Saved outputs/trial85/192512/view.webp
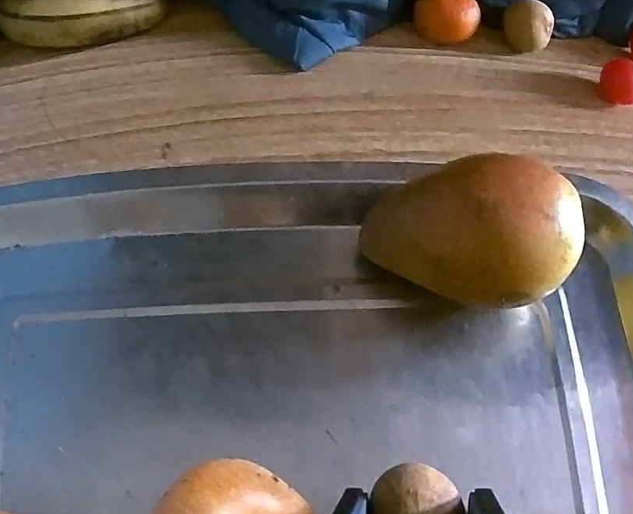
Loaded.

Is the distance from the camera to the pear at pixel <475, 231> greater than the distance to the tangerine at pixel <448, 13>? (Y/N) N
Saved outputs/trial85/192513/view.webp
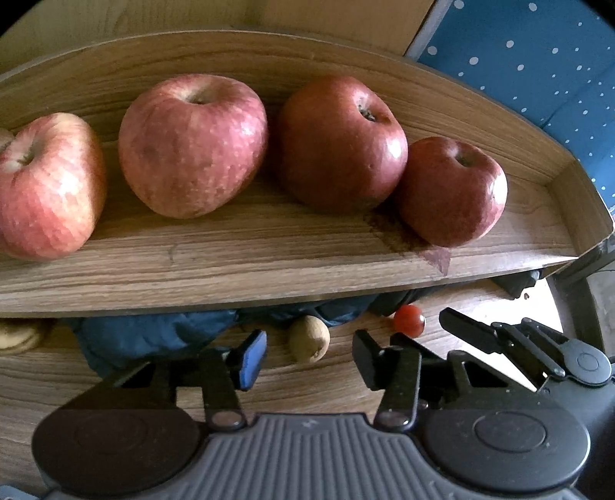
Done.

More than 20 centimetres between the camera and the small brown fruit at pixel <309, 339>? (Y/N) N
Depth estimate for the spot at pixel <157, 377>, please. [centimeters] About 7.2 centimetres.
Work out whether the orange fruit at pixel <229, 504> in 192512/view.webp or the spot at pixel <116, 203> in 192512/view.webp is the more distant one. The spot at pixel <116, 203> in 192512/view.webp is farther.
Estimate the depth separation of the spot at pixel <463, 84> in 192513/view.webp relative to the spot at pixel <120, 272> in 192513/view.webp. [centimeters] Roughly 4.1 centimetres.
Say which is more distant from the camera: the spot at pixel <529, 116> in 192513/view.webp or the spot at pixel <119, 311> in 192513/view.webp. Probably the spot at pixel <529, 116> in 192513/view.webp.
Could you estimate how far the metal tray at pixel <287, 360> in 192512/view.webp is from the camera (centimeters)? It's about 19.3 centimetres away.
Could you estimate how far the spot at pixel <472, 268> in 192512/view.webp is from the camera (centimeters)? It's 17.3 centimetres away.
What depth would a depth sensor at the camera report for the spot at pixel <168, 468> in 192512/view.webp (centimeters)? Around 17.4 centimetres.
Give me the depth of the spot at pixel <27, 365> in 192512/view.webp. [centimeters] Estimated at 19.2 centimetres.
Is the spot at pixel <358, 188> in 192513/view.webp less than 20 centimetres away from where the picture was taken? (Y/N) Y
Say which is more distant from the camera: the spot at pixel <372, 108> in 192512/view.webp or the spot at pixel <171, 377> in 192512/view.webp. It would be the spot at pixel <372, 108> in 192512/view.webp.
